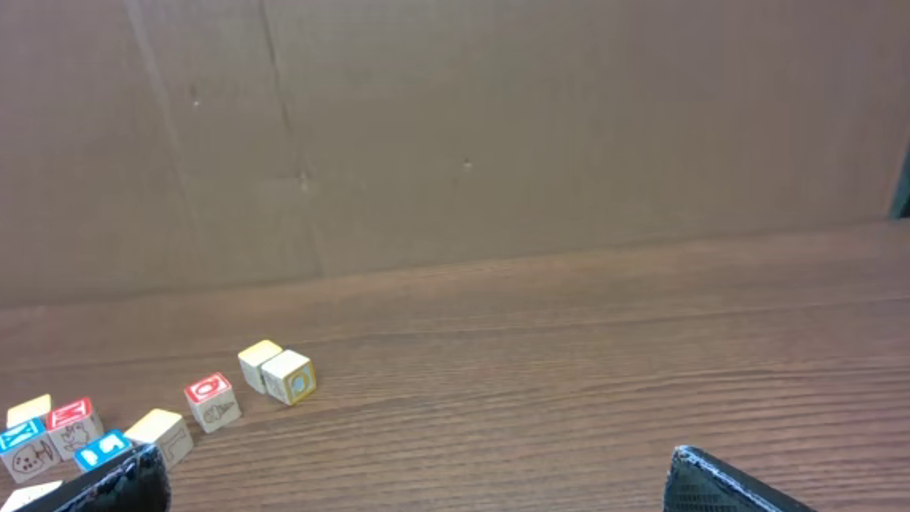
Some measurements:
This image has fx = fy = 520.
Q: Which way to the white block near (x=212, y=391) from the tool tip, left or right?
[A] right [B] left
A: [B] left
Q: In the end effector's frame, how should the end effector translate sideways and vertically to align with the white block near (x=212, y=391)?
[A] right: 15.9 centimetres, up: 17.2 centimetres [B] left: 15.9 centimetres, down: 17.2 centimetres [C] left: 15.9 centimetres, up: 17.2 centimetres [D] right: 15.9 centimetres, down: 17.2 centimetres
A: [B] left: 15.9 centimetres, down: 17.2 centimetres
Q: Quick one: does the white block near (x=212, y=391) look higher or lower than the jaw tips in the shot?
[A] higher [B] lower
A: [A] higher
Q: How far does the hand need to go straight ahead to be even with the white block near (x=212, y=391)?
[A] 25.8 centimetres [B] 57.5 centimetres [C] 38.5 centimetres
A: [A] 25.8 centimetres
